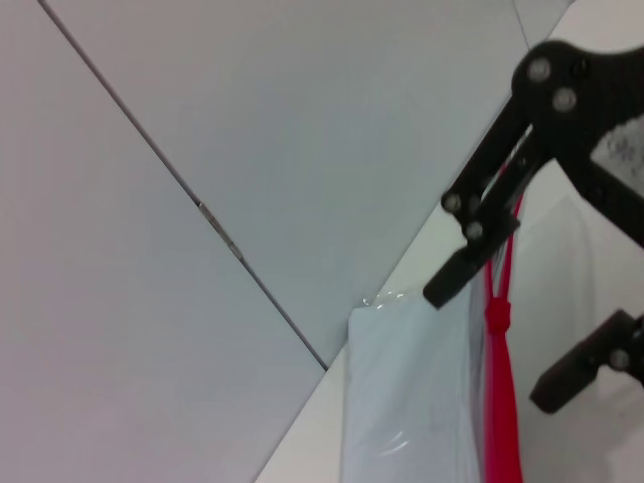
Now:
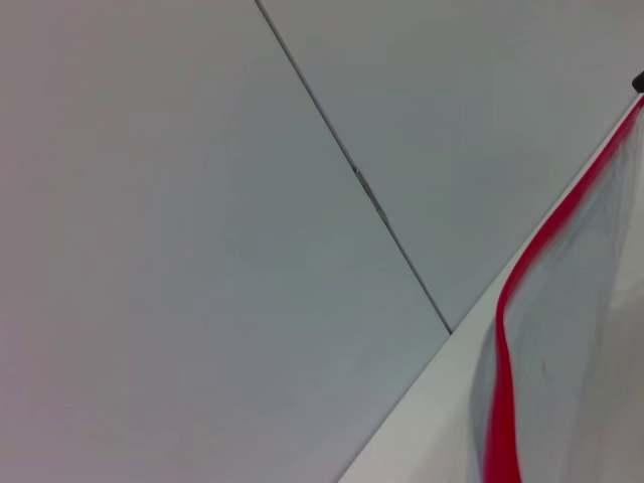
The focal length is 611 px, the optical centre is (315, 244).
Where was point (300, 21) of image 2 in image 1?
[111, 36]
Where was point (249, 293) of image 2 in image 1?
[69, 363]
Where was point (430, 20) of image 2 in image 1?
[274, 31]
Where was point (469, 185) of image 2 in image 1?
[334, 208]
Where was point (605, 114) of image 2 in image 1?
[472, 121]
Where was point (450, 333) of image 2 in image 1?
[325, 370]
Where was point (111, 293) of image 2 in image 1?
out of view
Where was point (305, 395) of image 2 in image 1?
[155, 470]
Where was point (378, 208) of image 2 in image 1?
[230, 244]
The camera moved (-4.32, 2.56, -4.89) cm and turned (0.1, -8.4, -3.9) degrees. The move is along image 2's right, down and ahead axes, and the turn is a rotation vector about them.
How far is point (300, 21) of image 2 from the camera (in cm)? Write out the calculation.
In image 1: (111, 36)
Lens distortion: small
With the camera's turn undone = (111, 36) rotated by (-0.1, 8.4, 3.9) degrees = (220, 35)
Disparity in x = 220 - 300 = -80 px
Pixels from centre = 220 - 315 = -95 px
Depth = (focal length * move right - pixels from centre * move ahead) / disparity = (611 * (-4.32) - (-95) * (-4.89)) / (-80) = (-2639.52 - 464.55) / (-80) = -3104.07 / (-80) = 38.8 cm
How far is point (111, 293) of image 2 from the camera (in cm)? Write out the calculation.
In image 1: out of view, so can't triangulate
Estimated depth ~ 34.7 cm
